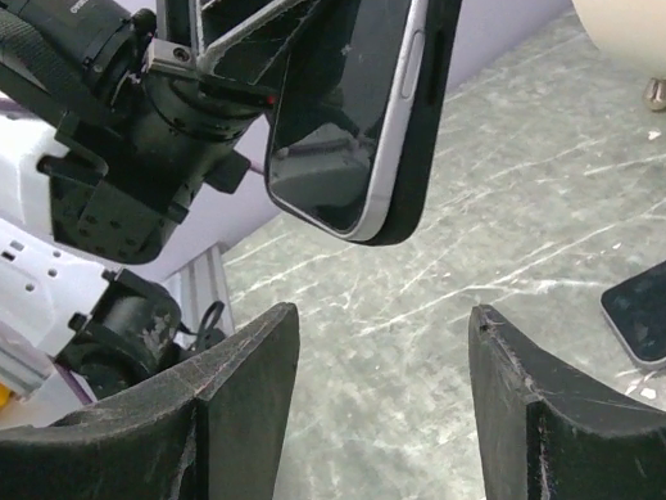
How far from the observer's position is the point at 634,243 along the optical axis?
391mm

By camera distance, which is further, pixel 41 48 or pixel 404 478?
pixel 404 478

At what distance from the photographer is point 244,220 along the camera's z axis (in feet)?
2.565

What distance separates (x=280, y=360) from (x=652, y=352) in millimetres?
281

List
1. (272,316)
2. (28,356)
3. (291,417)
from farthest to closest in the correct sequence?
(28,356) → (291,417) → (272,316)

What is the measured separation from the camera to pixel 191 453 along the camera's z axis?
0.078 m

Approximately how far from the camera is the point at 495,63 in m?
0.732

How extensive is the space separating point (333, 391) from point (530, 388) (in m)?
0.394

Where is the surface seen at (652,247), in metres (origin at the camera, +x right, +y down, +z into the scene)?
(0.233, -0.002, 0.379)

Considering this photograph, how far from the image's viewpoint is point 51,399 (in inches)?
28.61

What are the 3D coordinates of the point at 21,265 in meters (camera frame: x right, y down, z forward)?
(-0.220, 0.011, 0.425)

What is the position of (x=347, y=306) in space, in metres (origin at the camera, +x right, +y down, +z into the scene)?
(0.015, 0.054, 0.534)

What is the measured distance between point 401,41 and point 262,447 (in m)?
0.102

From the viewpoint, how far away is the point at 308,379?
0.490m

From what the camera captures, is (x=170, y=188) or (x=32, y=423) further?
(x=32, y=423)

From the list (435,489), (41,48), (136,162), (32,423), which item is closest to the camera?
(41,48)

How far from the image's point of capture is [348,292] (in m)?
0.548

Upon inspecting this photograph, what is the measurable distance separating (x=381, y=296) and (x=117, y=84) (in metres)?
0.304

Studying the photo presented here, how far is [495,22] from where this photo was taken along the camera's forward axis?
73.9cm

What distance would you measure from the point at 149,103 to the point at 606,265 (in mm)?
322

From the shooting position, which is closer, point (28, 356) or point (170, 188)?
point (170, 188)

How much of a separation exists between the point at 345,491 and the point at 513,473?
0.330 m

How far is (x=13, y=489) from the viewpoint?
1.96 inches
